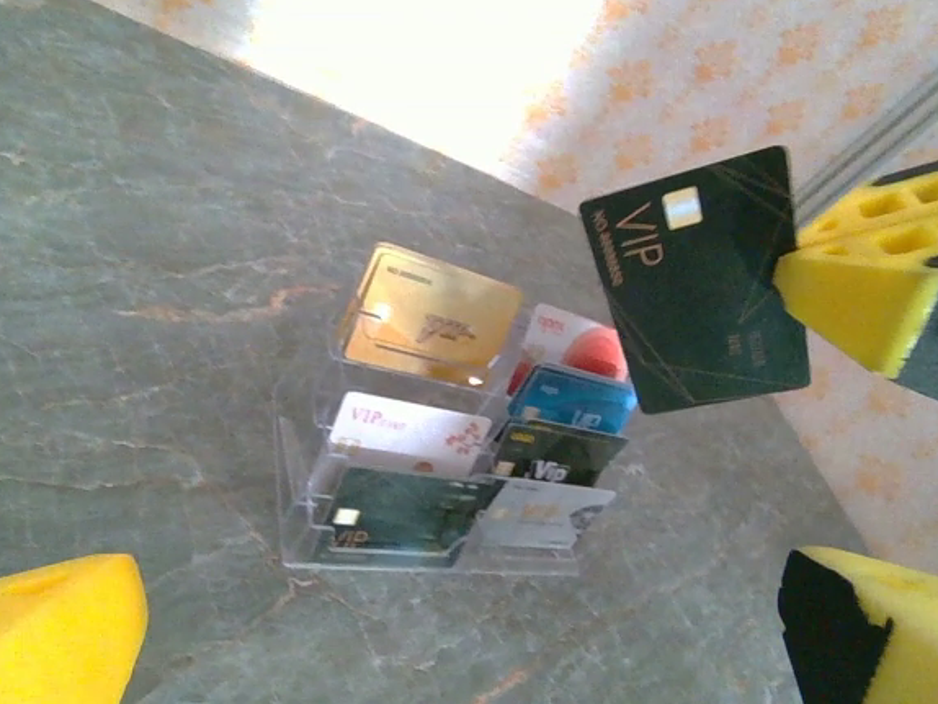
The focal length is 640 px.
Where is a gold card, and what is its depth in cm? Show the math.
Pixel: (427, 316)
Edges: (411, 373), (449, 265)
Size in the image = sqrt((449 - 411)^2 + (373 - 265)^2) = 114 px
Actual size: about 5.8 cm
Depth = focal length * actual size / size in the image = 640 * 5.8 / 114 = 32.6 cm
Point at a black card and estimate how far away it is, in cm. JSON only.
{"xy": [693, 280], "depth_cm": 18.2}
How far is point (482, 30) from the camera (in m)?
0.602
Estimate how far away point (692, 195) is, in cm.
16.9
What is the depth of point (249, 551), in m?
0.295
